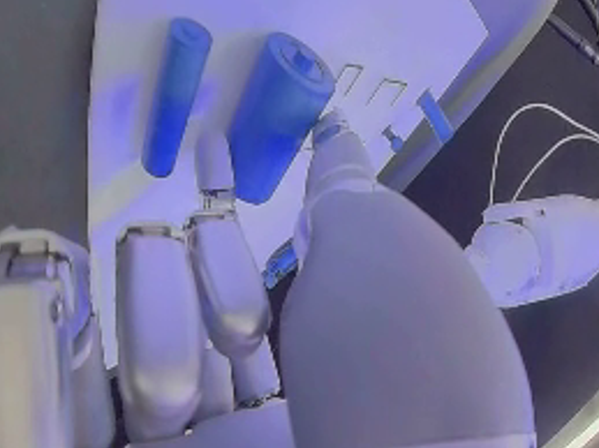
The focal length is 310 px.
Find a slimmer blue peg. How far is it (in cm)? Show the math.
Position in the image: (176, 93)
Endpoints: (154, 176), (193, 22)
Apparent size = √((193 - 154)² + (176 - 22)²) = 159 px
True size ≈ 4.9 cm
Depth = focal length × true size / apparent size = 310 × 4.9 / 159 = 9.6 cm
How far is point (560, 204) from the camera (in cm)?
32.0
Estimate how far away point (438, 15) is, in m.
0.19
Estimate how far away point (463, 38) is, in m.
0.25
